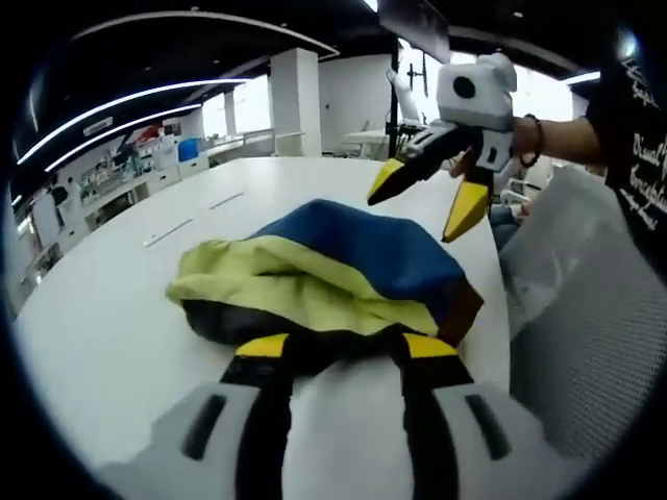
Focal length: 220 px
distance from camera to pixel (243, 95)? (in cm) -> Close to 465.7 cm.
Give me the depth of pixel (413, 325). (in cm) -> Looks like 14.4 cm.
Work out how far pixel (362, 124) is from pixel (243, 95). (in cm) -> About 354.8 cm, straight-line.
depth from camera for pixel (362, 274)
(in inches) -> That's 6.0 in.
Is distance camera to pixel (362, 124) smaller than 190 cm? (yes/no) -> No
